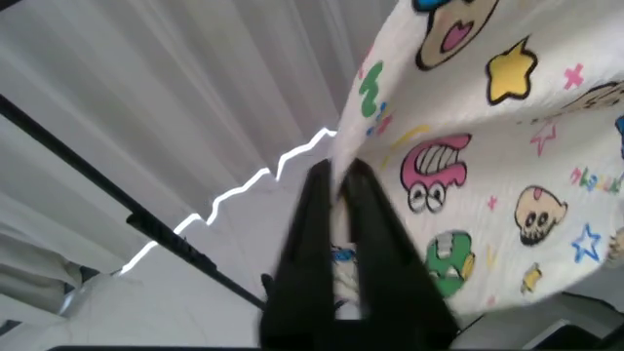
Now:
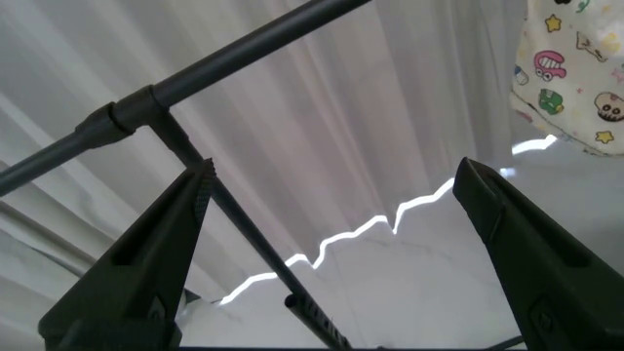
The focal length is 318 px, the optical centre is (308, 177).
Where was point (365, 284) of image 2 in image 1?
[253, 228]
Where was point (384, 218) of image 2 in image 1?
[268, 170]
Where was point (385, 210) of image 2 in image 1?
[266, 163]
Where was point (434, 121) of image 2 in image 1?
[296, 76]
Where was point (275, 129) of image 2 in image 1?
[141, 92]
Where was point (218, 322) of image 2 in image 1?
[120, 290]
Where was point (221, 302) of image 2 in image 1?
[121, 272]
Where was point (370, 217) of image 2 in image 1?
[256, 171]
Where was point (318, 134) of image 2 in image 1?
[187, 94]
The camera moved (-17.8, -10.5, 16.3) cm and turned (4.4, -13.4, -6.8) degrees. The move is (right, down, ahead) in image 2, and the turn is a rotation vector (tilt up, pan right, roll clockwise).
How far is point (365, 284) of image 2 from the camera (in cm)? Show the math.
Match in image 1: (253, 228)
Lens distortion: small
Without the rotation = (253, 228) rotated by (-4.4, 13.4, 6.8) degrees = (320, 250)
Disparity in x = 320 - 365 = -45 px
Pixels from centre = 320 - 308 = 12 px
Depth = (focal length * move right - pixels from centre * move ahead) / disparity = (318 * (-17.8) - 12 * 16.3) / (-45) = (-5660.4 - 195.6) / (-45) = -5856 / (-45) = 130.1 cm
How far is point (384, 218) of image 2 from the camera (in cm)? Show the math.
Match in image 1: (268, 170)
Lens distortion: small
Without the rotation = (268, 170) rotated by (-4.4, 13.4, 6.8) degrees = (342, 194)
Disparity in x = 342 - 384 = -42 px
Pixels from centre = 342 - 308 = 34 px
Depth = (focal length * move right - pixels from centre * move ahead) / disparity = (318 * (-17.8) - 34 * 16.3) / (-42) = (-5660.4 - 554.2) / (-42) = -6214.6 / (-42) = 148.0 cm
